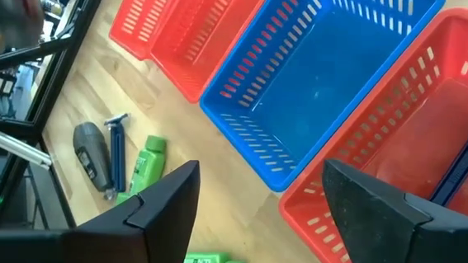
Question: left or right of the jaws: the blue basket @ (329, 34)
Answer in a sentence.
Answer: In this image, the blue basket @ (329, 34) sits on the gripper's right.

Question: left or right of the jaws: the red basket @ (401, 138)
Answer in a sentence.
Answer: In this image, the red basket @ (401, 138) sits on the gripper's right.

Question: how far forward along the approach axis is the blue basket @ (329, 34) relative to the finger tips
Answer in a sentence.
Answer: Depth-wise, along the approach, the blue basket @ (329, 34) lies in front of the fingers by 156 mm.

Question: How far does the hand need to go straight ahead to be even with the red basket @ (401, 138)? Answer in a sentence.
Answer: Along the tool axis, the red basket @ (401, 138) sits beyond the tool tip by 81 mm.

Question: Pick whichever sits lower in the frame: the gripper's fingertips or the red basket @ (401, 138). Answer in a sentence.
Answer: In the frame, the gripper's fingertips appear lower than the red basket @ (401, 138).

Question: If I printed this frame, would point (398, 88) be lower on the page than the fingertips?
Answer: No.

